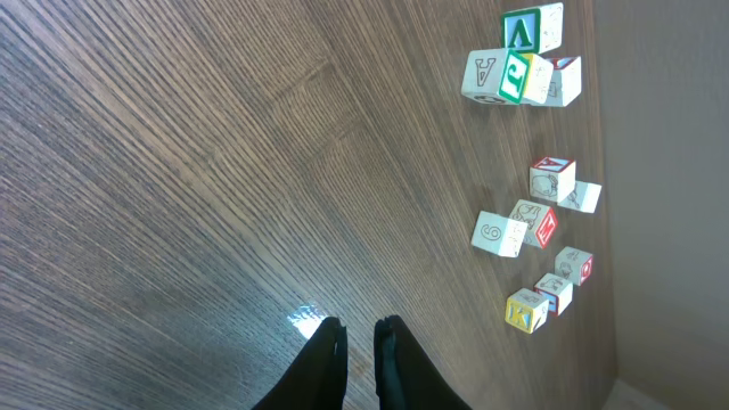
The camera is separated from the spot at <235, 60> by 16.1 cm.
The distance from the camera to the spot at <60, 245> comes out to 13.8 cm.
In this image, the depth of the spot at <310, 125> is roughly 19.2 cm.
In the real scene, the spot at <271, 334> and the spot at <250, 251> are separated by 5.4 cm, point to point.
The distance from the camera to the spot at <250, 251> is 18.7 cm.
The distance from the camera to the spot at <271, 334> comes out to 20.8 cm.
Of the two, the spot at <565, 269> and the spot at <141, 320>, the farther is the spot at <565, 269>.
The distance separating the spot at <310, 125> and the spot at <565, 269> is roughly 36.9 cm.
